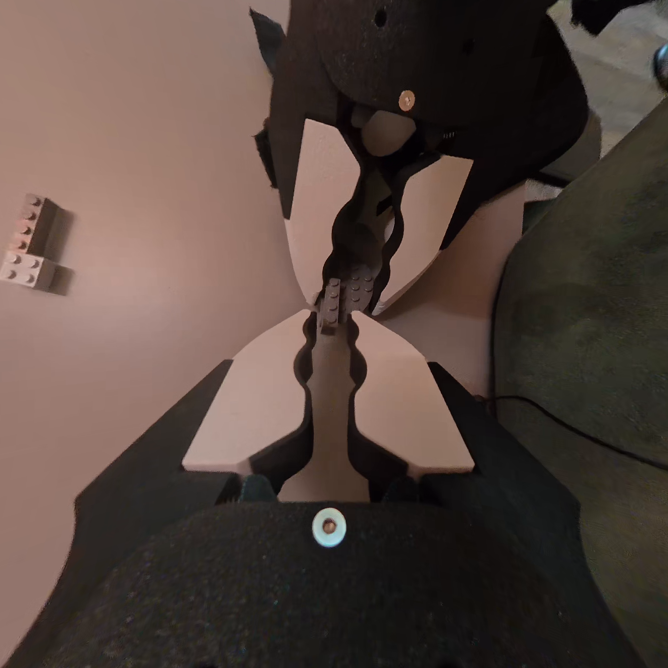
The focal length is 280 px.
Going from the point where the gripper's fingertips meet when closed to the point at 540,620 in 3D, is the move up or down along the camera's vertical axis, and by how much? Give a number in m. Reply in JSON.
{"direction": "down", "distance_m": 0.050}

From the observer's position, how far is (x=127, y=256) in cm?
16.6

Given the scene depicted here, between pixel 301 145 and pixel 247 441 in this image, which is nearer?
pixel 247 441

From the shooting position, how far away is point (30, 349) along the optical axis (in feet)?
0.50

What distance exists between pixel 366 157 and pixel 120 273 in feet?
0.57

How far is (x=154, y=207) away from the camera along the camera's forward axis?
170 millimetres

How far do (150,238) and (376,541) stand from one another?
0.19 m

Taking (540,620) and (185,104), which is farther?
(185,104)

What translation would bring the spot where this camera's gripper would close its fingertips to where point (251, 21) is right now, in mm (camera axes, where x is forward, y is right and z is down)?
(45, -55, -201)

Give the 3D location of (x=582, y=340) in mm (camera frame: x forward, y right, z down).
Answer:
(147, 130, 3)

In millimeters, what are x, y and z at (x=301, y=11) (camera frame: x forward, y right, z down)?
(91, -11, -104)

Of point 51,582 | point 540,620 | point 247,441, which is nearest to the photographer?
point 540,620

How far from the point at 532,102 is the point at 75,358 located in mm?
348

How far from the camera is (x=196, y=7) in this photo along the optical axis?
0.18 meters

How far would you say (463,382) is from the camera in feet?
0.68

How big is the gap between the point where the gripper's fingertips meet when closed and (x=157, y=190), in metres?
0.14

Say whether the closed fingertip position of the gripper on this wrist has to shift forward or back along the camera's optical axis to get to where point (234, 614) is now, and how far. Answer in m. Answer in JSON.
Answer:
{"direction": "back", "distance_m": 0.104}

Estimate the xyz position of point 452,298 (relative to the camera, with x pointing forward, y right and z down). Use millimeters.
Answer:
(209, 88, -27)

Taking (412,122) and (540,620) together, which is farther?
(412,122)

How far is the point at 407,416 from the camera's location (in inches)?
2.95

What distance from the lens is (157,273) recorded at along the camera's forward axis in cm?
16.9

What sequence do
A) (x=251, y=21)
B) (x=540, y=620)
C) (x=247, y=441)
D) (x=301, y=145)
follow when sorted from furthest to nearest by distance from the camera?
(x=251, y=21)
(x=301, y=145)
(x=247, y=441)
(x=540, y=620)

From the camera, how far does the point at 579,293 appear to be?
0.16 metres

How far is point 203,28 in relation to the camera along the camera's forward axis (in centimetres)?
18.2

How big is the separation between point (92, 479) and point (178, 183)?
0.18 meters

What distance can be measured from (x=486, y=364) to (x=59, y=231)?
287 mm

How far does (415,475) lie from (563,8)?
1.63 meters
